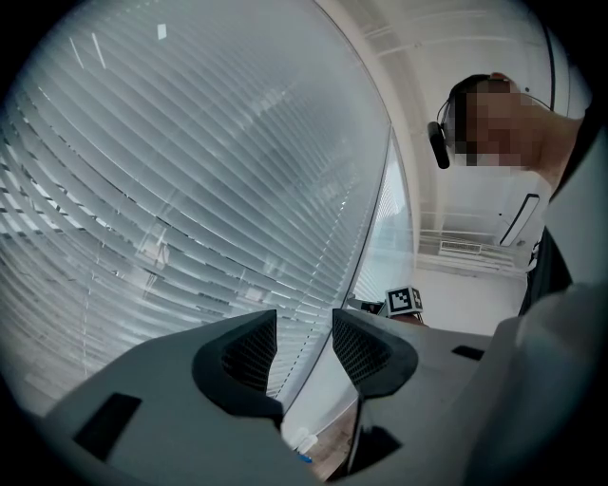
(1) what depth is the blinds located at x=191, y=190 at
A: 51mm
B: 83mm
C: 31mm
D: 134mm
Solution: D
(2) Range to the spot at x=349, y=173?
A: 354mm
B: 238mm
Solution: A
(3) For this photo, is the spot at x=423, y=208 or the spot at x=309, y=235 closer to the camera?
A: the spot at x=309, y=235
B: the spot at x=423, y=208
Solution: A
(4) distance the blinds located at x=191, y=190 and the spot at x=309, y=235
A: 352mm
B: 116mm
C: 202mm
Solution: C
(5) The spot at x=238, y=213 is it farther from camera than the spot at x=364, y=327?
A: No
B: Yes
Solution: B
